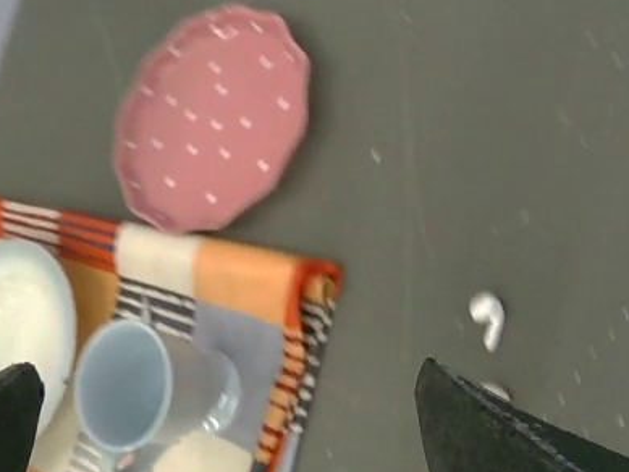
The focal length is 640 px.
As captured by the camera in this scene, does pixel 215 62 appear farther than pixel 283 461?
Yes

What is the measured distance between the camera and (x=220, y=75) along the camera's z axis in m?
0.545

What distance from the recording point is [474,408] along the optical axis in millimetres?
117

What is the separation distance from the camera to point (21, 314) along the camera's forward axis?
579 millimetres

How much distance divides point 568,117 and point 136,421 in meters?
0.341

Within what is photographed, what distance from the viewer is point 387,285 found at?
437mm

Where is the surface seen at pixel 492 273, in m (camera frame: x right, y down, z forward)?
(0.110, 0.024, 0.408)

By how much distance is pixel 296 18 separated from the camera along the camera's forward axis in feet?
1.759

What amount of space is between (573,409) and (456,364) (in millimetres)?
70

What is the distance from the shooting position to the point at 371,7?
1.657 ft

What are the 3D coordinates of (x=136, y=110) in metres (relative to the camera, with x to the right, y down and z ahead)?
(-0.163, -0.114, 0.576)

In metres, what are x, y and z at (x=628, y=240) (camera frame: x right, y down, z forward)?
(0.176, 0.003, 0.379)

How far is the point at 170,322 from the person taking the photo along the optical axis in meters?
0.510

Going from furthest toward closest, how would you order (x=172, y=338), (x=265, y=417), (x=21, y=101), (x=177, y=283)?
(x=21, y=101) → (x=177, y=283) → (x=265, y=417) → (x=172, y=338)

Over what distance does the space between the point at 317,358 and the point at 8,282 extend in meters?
0.331

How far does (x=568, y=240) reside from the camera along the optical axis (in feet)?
1.292

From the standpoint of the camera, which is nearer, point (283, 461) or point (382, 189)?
point (283, 461)

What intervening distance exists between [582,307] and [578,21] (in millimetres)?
183

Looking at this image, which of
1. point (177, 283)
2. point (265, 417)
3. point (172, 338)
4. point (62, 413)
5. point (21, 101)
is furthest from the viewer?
point (21, 101)

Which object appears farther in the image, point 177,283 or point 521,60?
point 177,283

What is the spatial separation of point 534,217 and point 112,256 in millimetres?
340

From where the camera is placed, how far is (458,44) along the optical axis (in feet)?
1.517

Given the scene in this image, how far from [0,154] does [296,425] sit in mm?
481
